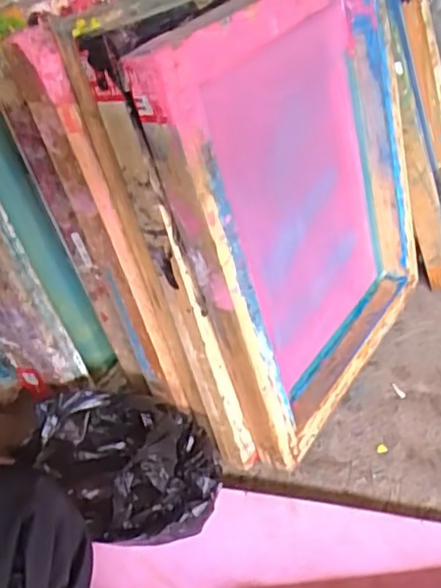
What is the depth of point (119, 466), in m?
0.602
